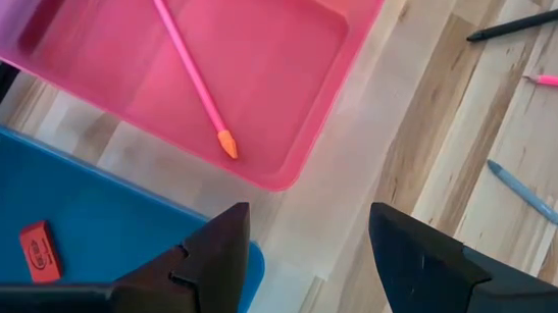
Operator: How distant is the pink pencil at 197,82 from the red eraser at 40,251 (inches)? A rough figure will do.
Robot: 7 inches.
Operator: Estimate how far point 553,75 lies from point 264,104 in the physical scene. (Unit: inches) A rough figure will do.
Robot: 11 inches.
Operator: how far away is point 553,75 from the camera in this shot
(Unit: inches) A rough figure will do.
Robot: 12 inches.
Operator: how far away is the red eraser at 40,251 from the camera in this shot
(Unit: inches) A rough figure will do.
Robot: 11 inches.
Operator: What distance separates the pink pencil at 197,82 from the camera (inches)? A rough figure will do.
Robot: 11 inches.
